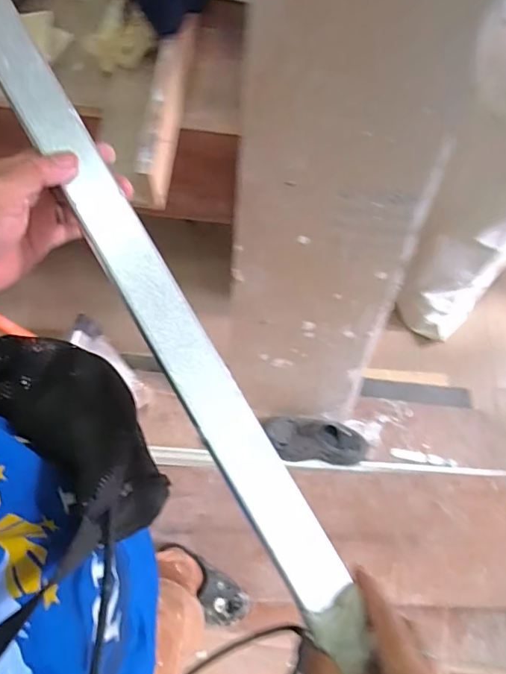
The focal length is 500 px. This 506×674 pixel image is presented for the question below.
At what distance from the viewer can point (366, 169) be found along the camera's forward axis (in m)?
0.824

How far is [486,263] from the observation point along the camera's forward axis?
1256mm

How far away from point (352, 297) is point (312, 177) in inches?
11.25

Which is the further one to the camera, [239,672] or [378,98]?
[239,672]

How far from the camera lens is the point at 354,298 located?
1.037 metres

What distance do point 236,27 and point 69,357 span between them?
2.186 ft

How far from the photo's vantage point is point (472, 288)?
1.383 metres

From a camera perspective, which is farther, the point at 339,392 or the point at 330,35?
the point at 339,392

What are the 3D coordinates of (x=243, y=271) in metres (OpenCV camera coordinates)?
(-0.018, -0.132, 1.004)

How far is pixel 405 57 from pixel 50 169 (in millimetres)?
570

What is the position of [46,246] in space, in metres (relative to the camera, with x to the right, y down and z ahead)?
(-0.157, -0.069, 0.384)

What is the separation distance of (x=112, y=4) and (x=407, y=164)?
1.841ft

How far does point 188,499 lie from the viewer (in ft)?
4.213

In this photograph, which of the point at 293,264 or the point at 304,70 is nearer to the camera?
the point at 304,70

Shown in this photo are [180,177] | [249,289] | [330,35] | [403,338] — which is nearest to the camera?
[330,35]

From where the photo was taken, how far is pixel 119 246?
342 mm

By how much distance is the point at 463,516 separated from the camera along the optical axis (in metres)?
1.253

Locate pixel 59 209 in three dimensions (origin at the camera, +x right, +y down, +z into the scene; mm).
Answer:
(-146, -96, 380)

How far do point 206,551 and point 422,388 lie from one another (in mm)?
775

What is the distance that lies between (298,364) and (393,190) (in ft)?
1.621

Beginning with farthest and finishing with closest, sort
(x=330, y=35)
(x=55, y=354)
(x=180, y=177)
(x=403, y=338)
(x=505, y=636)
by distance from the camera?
(x=403, y=338) > (x=505, y=636) > (x=180, y=177) > (x=330, y=35) > (x=55, y=354)

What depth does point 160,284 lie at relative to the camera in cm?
34.0

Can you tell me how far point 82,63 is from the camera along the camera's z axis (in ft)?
2.677
